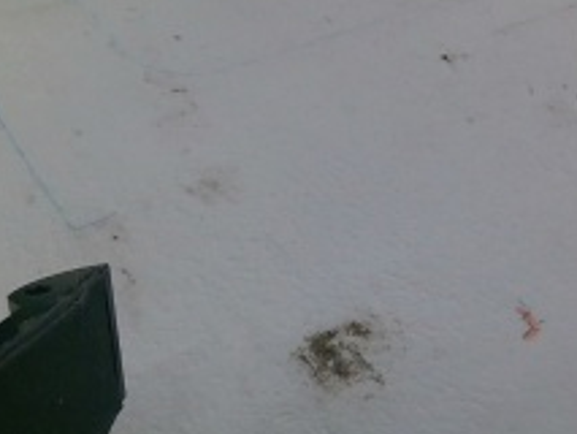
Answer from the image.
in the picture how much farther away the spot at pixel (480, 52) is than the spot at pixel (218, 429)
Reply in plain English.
The spot at pixel (480, 52) sits 127 mm further back.
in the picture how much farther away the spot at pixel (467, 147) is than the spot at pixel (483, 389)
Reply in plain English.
The spot at pixel (467, 147) sits 69 mm further back.
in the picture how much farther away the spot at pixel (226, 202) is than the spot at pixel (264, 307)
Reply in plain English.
The spot at pixel (226, 202) sits 28 mm further back.
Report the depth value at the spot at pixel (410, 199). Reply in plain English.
The spot at pixel (410, 199) sits about 194 mm away.
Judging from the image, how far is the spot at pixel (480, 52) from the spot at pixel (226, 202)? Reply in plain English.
147 mm or so.
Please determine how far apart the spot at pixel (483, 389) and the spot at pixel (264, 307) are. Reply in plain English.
Around 62 mm, point to point.
